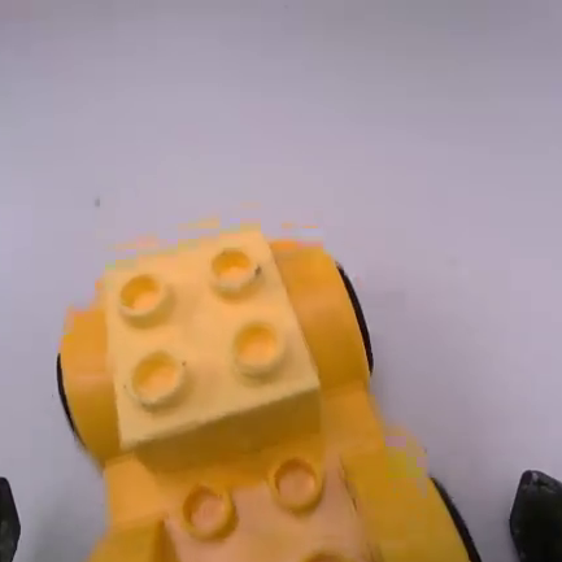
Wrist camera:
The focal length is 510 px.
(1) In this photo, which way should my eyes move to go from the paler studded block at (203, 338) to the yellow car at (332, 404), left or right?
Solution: right
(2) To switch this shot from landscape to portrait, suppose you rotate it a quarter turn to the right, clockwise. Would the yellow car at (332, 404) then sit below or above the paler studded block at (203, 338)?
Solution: below
